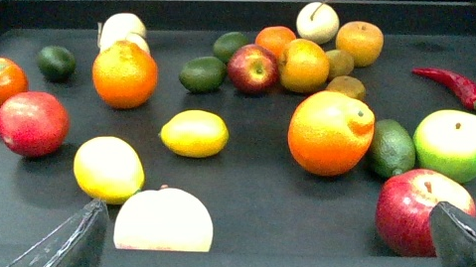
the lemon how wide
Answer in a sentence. To grasp the lemon, the gripper must open about 2.3 inches.
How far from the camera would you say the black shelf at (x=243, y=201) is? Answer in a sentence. In camera coordinates, the black shelf has a depth of 17.1 inches.
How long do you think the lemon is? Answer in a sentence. The object referred to as the lemon is roughly 3.5 inches long.
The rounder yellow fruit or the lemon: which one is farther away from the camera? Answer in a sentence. When the rounder yellow fruit and the lemon are compared by camera distance, the farther is the lemon.
